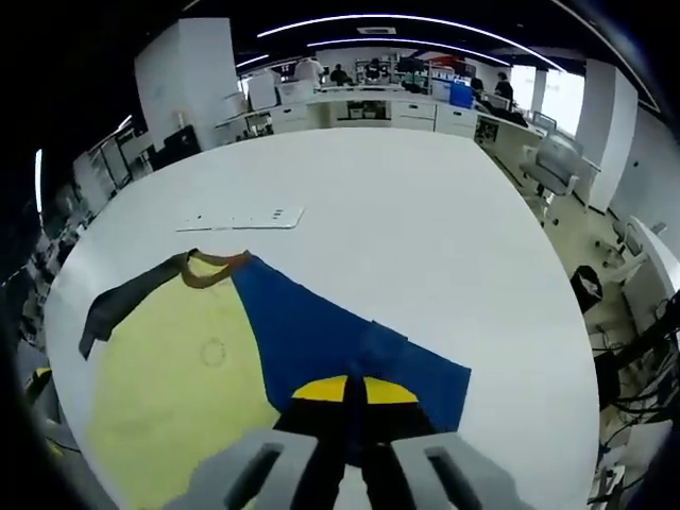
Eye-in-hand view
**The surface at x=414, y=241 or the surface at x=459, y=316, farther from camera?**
surface at x=414, y=241

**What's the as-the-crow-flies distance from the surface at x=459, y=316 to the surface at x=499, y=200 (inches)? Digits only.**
12.2

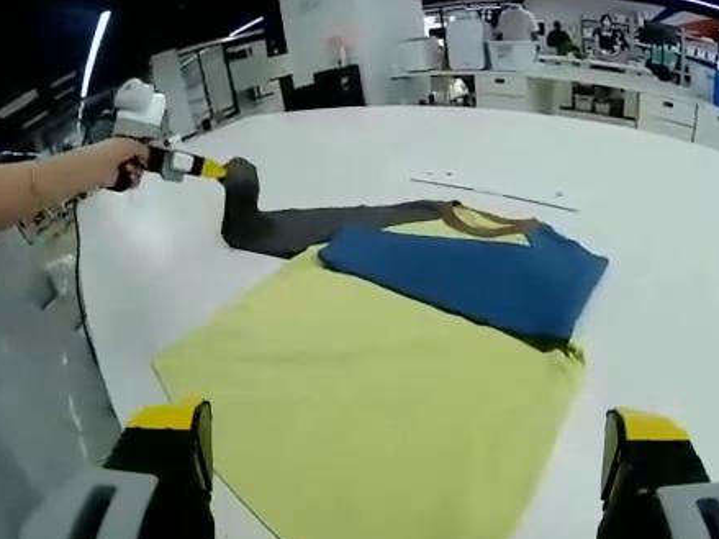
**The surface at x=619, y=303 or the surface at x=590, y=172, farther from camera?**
surface at x=590, y=172

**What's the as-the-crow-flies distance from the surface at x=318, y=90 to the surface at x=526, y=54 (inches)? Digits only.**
67.0

